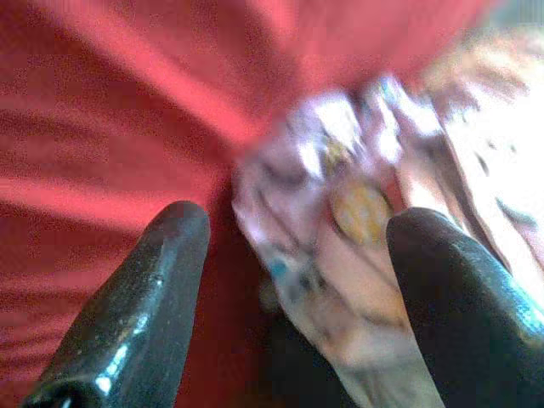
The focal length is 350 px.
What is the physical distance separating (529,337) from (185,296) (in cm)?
6.4

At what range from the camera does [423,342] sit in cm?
8.0

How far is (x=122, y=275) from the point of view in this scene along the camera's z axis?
2.57 inches

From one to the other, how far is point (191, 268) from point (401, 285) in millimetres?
58

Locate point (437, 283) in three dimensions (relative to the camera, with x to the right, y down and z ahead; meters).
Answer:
(0.037, 0.018, 0.075)

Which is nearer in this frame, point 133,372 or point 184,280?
point 133,372

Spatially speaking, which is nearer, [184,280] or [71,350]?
[71,350]

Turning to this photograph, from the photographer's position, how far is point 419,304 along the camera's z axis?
0.083 m

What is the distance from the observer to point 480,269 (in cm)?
6.6

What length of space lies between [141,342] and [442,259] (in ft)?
0.205

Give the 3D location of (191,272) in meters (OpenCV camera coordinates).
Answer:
(-0.019, 0.017, 0.081)

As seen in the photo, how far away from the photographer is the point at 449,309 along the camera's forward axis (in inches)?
2.76

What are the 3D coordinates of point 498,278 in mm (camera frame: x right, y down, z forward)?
(43, 14, 64)

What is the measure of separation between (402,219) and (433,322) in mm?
29

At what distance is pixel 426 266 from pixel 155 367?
62 millimetres

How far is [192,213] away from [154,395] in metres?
0.047

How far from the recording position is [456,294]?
0.068 m

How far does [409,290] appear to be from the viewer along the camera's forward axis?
3.52 inches

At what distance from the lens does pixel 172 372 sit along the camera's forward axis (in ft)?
0.224

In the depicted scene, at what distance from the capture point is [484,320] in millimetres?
60
